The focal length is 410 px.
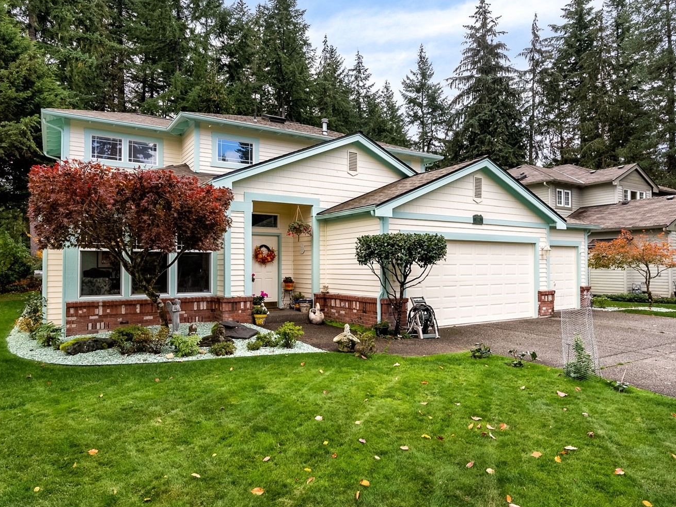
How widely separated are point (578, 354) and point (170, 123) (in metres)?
12.3

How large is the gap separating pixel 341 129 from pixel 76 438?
86.1 feet

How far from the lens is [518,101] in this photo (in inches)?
1174

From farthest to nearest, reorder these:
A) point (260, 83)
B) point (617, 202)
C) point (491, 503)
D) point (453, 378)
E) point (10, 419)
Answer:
point (260, 83) > point (617, 202) > point (453, 378) > point (10, 419) > point (491, 503)

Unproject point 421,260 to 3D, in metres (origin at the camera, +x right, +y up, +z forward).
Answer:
(1.76, -0.14, 8.67)

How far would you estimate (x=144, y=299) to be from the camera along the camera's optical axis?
31.7 ft

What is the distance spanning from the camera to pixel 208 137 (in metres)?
11.7

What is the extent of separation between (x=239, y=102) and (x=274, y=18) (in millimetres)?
7168

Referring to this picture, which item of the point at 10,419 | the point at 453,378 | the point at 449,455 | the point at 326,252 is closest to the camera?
the point at 449,455

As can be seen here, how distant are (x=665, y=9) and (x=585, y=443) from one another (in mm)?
36141

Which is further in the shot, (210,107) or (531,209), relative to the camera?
(210,107)

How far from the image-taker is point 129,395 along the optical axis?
513cm

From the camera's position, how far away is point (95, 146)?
11.1 metres

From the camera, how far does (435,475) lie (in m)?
3.39

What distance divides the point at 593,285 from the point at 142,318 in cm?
1980

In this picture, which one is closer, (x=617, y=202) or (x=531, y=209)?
(x=531, y=209)

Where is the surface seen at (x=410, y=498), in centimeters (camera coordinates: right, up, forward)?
(54, -185, 309)

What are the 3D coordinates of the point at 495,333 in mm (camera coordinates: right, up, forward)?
(3651, -1859, 9557)

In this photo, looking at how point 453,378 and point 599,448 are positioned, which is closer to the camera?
point 599,448

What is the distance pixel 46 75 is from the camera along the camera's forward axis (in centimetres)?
1821

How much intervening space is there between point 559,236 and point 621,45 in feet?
82.9

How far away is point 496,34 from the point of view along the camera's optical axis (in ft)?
98.0

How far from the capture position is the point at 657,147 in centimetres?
2871
